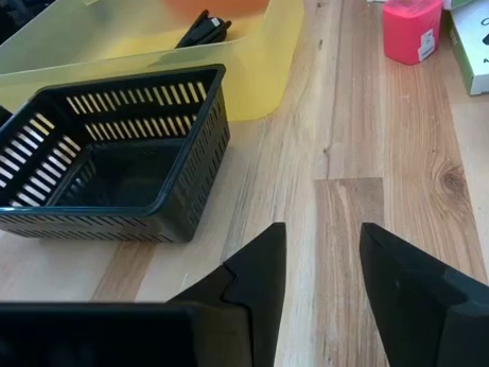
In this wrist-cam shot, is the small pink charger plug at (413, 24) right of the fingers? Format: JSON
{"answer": true}
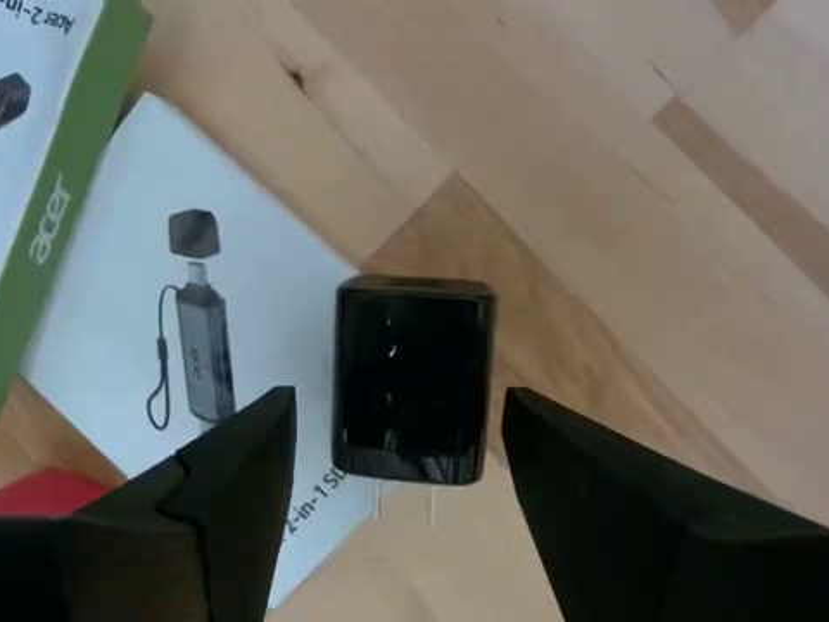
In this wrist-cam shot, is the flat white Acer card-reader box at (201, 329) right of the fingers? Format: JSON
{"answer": false}
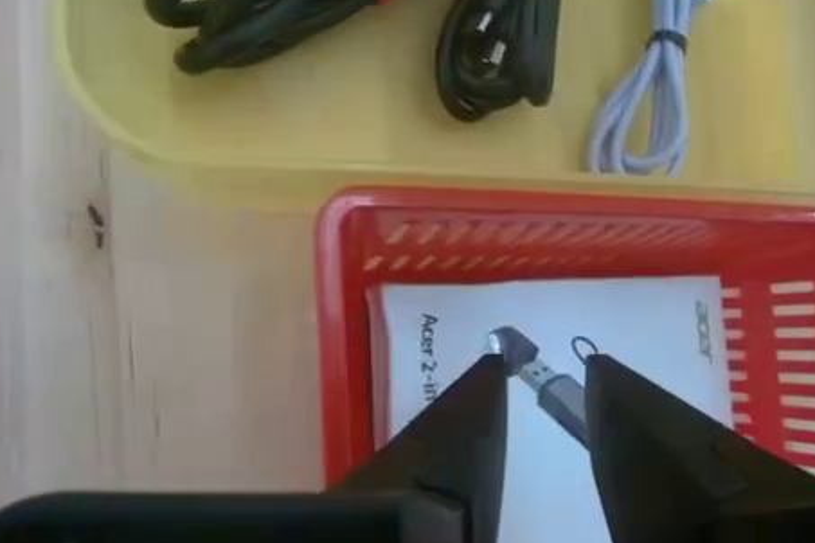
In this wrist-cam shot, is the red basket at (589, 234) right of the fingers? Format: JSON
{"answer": true}
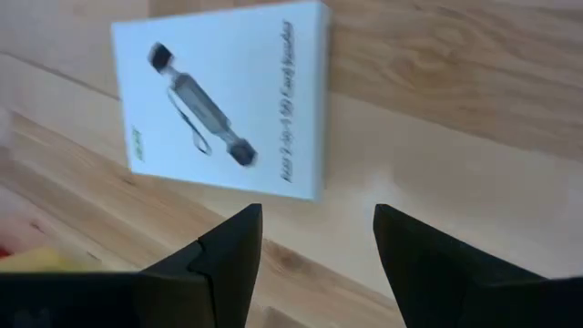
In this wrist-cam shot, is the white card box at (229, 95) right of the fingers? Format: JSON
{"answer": false}
